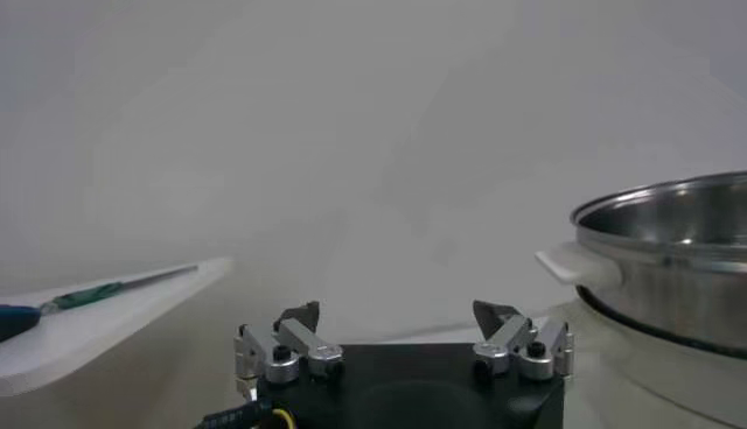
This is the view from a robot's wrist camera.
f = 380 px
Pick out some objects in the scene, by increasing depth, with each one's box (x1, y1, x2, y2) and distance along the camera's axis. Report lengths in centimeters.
1. stainless steel pot: [537, 171, 747, 358]; 26.0 cm
2. white round cooker base: [390, 300, 747, 429]; 32.2 cm
3. white cutting board: [0, 259, 232, 396]; 33.7 cm

